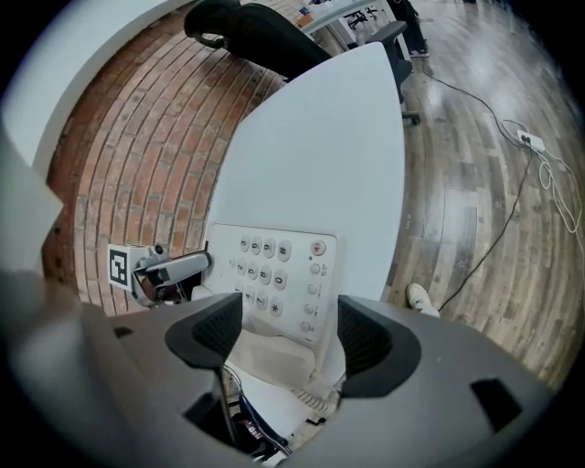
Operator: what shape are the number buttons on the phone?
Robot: they're rounded ovals.
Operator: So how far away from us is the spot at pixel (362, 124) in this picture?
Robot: 136 mm.
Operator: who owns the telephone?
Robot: i can't tell who owns it from the photo.
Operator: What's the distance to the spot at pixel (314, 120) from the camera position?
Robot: 193 mm.
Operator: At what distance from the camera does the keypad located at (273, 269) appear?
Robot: 135 mm.
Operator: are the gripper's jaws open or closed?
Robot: open
